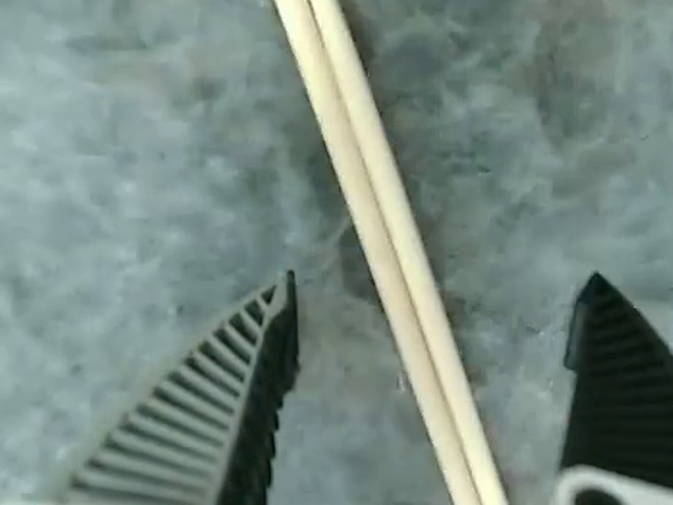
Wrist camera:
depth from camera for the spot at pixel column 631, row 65 0.10m from the camera.
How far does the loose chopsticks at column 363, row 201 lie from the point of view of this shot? Roughly 0.12m from the viewpoint.
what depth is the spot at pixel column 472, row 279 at Maybe 0.12m.
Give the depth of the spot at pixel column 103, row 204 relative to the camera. That's 0.12m.
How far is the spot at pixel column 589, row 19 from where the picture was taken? Depth: 0.10m.
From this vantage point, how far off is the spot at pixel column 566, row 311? It's roughly 0.12m from the lens.
